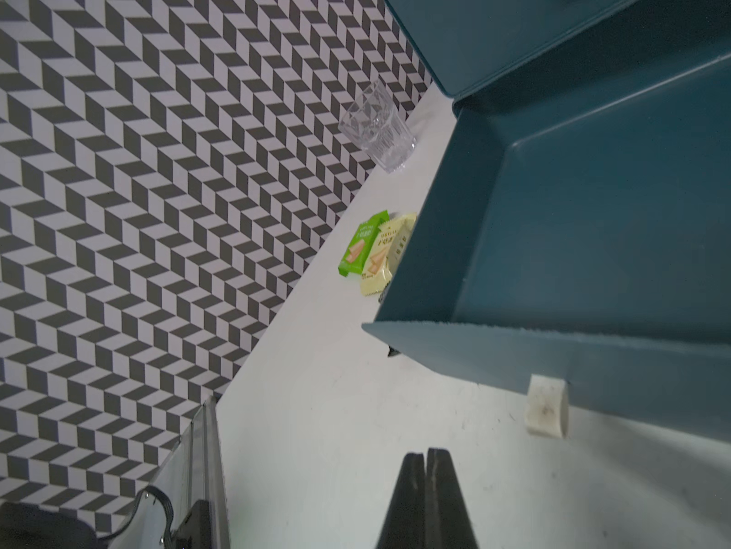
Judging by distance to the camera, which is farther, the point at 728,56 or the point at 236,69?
the point at 236,69

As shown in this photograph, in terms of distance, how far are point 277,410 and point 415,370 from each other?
182 mm

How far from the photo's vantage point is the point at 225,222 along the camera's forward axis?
0.504 meters

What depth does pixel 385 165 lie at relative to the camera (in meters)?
0.469

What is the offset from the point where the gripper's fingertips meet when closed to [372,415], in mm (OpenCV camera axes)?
(-7, 43, 130)

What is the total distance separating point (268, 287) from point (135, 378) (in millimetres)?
221

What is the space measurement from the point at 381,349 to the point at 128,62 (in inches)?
18.63

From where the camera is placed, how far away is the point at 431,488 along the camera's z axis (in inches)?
2.92

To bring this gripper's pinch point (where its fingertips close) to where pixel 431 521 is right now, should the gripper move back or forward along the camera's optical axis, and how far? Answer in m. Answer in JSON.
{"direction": "back", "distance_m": 0.029}

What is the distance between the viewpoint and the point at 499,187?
0.206m

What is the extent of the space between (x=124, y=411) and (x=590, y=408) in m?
0.585

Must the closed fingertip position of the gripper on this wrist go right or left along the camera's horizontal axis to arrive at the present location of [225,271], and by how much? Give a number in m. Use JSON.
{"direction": "left", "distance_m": 0.233}

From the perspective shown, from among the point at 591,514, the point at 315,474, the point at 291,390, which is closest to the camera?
the point at 591,514

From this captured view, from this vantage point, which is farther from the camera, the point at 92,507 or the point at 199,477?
the point at 92,507

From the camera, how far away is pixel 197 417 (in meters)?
0.495

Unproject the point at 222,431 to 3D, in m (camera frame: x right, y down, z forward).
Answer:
(-0.178, 0.185, 0.402)

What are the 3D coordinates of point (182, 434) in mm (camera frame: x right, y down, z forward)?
(-289, 238, 511)

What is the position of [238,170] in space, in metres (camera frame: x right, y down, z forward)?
(-0.195, -0.151, 0.502)

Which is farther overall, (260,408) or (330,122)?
(330,122)

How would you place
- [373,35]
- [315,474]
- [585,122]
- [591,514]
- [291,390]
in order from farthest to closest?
1. [373,35]
2. [291,390]
3. [315,474]
4. [585,122]
5. [591,514]

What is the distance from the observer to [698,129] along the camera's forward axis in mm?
129

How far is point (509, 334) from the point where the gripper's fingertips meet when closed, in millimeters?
48

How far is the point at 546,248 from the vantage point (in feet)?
0.506

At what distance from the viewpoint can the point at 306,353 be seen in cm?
34.9

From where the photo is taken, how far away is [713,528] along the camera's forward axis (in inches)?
3.38

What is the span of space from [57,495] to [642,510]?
65.5 centimetres

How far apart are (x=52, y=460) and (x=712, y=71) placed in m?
0.738
